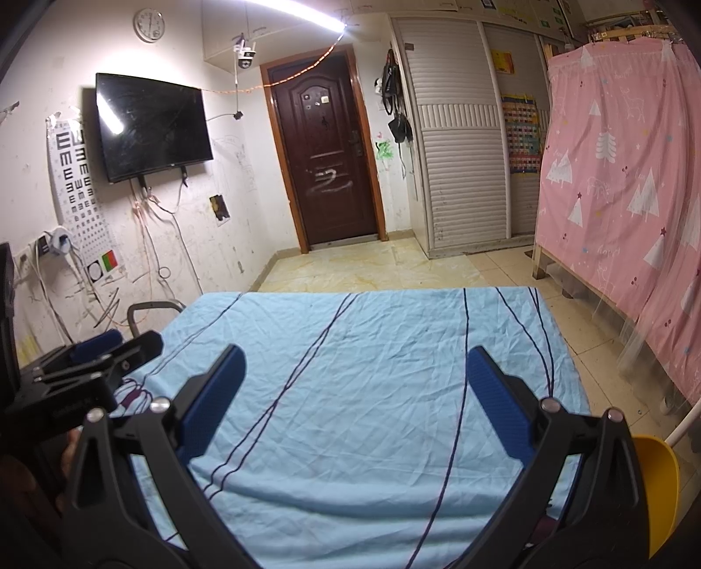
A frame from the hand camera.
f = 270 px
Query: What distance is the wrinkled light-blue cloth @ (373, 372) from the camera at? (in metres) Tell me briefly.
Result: That's 0.25 metres.
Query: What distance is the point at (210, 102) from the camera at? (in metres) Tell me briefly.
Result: That's 1.56 metres.
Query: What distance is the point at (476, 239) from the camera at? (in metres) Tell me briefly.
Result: That's 2.07 metres.
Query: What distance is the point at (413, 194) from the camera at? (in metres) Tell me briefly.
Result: That's 2.20 metres.
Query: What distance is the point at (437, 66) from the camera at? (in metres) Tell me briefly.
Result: That's 1.47 metres.
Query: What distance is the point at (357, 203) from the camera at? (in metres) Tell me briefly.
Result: That's 2.64 metres.
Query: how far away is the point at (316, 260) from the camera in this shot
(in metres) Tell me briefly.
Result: Maybe 2.56 metres.
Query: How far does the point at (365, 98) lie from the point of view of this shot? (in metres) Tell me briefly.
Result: I'd say 2.09 metres.
